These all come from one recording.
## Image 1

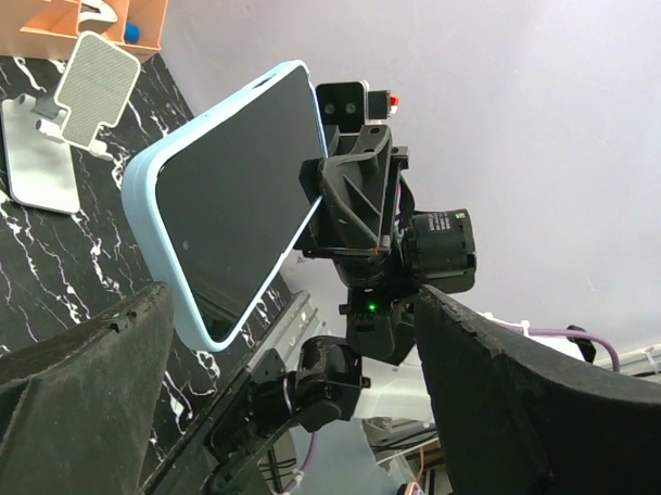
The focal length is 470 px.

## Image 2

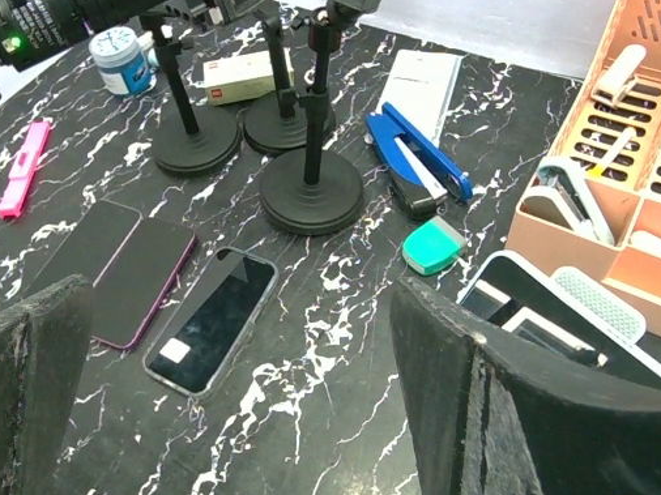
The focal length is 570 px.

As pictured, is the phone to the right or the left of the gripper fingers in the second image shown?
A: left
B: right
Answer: A
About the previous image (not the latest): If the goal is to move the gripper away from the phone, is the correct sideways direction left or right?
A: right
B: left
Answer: A
